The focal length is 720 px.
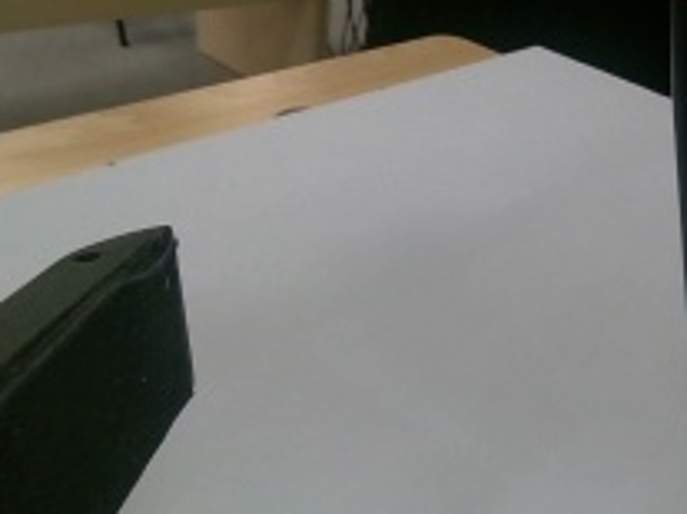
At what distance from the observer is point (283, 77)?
0.57 meters

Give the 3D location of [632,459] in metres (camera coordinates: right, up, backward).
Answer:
(0.104, -0.074, -0.248)

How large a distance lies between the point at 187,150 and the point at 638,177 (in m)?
0.27

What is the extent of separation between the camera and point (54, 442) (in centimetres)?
7.2

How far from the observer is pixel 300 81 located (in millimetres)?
564

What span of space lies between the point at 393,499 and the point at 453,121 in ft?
0.99

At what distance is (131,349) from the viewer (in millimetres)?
85

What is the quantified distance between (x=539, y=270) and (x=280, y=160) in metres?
0.16

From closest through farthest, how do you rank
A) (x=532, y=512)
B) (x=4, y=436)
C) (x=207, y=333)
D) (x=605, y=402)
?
(x=4, y=436) < (x=532, y=512) < (x=605, y=402) < (x=207, y=333)

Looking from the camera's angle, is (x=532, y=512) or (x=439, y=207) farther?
(x=439, y=207)

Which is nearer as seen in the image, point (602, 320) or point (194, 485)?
point (194, 485)

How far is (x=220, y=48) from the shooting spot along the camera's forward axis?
2326mm

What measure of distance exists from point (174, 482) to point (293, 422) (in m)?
0.04

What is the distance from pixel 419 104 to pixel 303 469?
12.42 inches

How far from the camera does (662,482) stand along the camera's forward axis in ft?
0.79

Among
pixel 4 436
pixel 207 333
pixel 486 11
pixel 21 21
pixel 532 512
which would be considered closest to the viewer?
pixel 4 436

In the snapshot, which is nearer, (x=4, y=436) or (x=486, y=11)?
(x=4, y=436)

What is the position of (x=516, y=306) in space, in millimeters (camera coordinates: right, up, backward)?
(78, -22, -317)

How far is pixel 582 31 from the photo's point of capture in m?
1.04

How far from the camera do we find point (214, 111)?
510 mm

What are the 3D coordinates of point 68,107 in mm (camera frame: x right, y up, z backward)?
(-690, 385, -1984)

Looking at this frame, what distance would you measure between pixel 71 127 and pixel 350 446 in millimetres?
316

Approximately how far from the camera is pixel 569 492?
0.24 m
